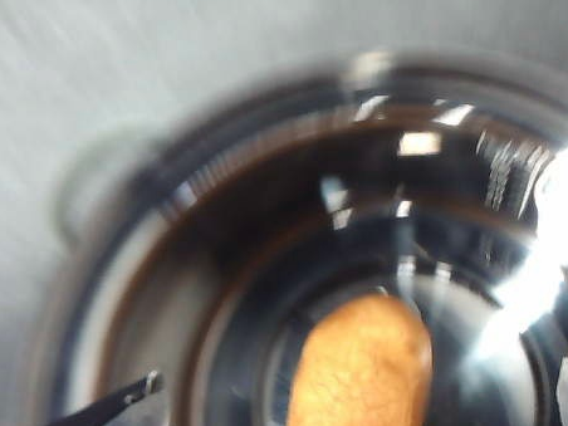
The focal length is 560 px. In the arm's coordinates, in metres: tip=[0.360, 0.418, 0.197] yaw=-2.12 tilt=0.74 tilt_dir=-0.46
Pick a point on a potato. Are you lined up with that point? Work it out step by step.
Potato: pixel (358, 411)
Spot straight below the gripper: (382, 424)
Gap right in the image: about -0.008 m
Gap up in the image: about 0.003 m
Image right, in the arm's axes = (cos(yaw), sin(yaw)) = (cos(-2.12), sin(-2.12)) = (-0.522, -0.853)
Image up, in the arm's axes = (-sin(yaw), cos(yaw)) = (0.853, -0.522)
Move = gap right * image right + gap up * image up = -0.008 * (-0.522, -0.853) + 0.003 * (0.853, -0.522) = (0.007, 0.005) m
Goal = tip + move = (0.360, 0.418) + (0.007, 0.005) = (0.367, 0.423) m
Length of the move = sqrt(0.007^2 + 0.005^2) = 0.009 m
Lined up (within 0.02 m)? 0.009 < 0.02, so yes
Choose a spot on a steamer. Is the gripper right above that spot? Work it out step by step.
Steamer: pixel (484, 420)
Spot straight below the gripper: (382, 424)
Gap right in the image: about 0.045 m
Gap up in the image: about 0.011 m
Image right, in the arm's axes = (cos(yaw), sin(yaw)) = (cos(-2.12), sin(-2.12)) = (-0.522, -0.853)
Image up, in the arm's axes = (-sin(yaw), cos(yaw)) = (0.853, -0.522)
Move = gap right * image right + gap up * image up = 0.045 * (-0.522, -0.853) + 0.011 * (0.853, -0.522) = (-0.014, -0.044) m
Goal = tip + move = (0.360, 0.418) + (-0.014, -0.044) = (0.346, 0.374) m
Length of the move = sqrt((-0.014)^2 + (-0.044)^2) = 0.046 m
Lined up (within 0.02 m)? 0.046 >= 0.02, so no
